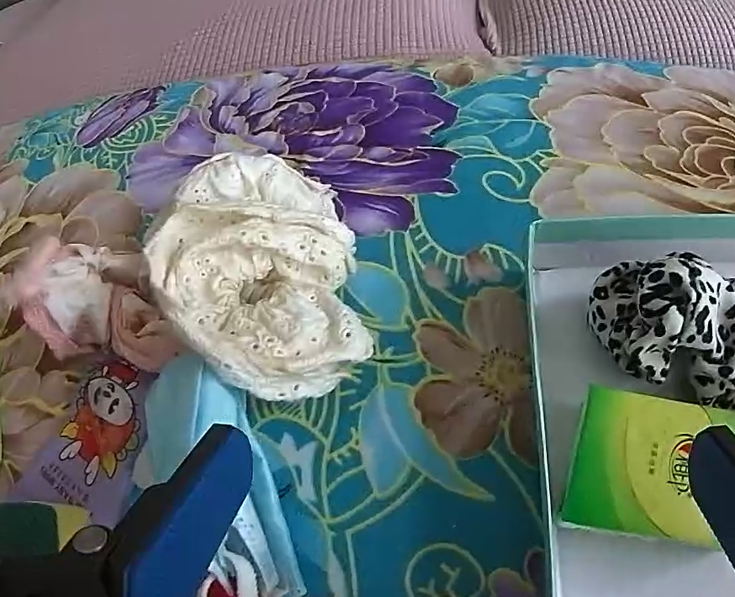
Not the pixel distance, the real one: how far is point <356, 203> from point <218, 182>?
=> 7.5 cm.
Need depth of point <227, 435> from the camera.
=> 10.7 cm.
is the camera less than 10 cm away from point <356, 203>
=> Nope.
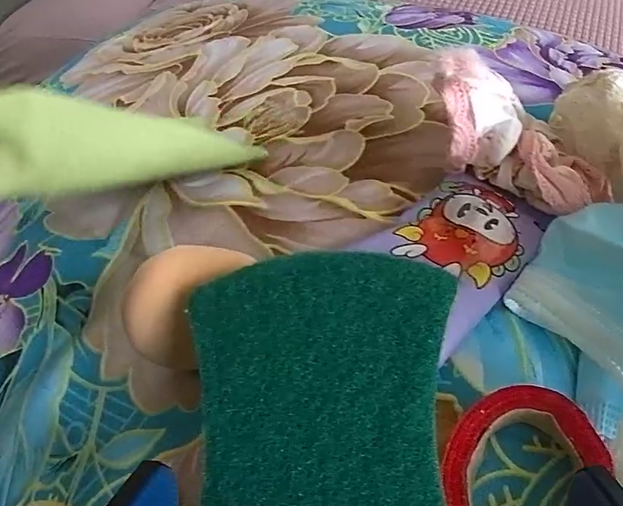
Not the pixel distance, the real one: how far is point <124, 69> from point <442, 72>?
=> 29.8 cm.
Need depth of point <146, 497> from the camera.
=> 9.0 cm.
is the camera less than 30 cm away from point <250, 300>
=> Yep.
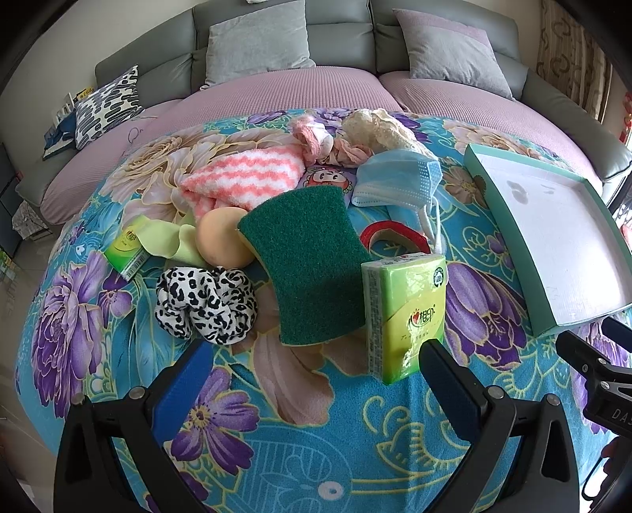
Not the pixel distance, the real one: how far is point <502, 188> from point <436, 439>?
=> 27.7 cm.
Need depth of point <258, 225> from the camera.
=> 14.8 cm.
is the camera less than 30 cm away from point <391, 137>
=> Yep.
